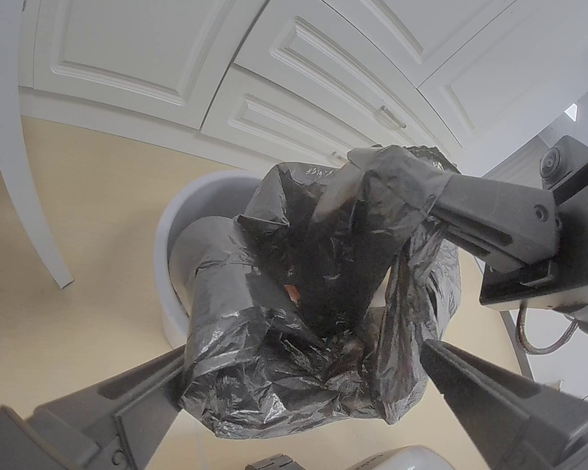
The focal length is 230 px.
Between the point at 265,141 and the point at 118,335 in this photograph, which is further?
the point at 265,141

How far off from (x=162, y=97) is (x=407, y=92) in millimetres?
558

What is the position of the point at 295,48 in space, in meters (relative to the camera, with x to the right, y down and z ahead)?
(-0.005, -0.351, 0.357)

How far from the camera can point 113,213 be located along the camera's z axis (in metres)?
0.370

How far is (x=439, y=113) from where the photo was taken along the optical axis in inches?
21.12

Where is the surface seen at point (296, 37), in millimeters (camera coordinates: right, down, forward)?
(-3, -361, 339)

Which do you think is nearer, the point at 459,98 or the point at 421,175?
the point at 421,175

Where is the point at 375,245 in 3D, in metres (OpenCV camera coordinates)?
(0.034, 0.004, 0.091)

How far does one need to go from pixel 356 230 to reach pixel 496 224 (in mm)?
57

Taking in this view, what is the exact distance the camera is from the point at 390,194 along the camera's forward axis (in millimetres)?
85

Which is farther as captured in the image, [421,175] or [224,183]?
[224,183]

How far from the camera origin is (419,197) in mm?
77

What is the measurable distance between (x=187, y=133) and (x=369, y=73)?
43.6 centimetres

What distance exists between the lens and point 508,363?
110.9 centimetres

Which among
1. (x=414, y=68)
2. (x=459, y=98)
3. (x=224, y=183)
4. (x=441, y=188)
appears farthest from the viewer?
(x=459, y=98)

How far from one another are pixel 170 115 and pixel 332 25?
14.82 inches

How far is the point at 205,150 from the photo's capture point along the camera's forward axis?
1.789ft

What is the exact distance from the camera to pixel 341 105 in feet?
1.590

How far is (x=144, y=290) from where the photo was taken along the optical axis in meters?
0.343

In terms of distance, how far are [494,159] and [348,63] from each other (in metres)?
2.258

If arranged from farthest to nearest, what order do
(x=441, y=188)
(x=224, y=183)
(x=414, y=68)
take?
(x=414, y=68)
(x=224, y=183)
(x=441, y=188)

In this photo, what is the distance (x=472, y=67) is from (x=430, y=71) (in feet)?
0.467

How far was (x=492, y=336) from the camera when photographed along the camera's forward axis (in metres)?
1.134
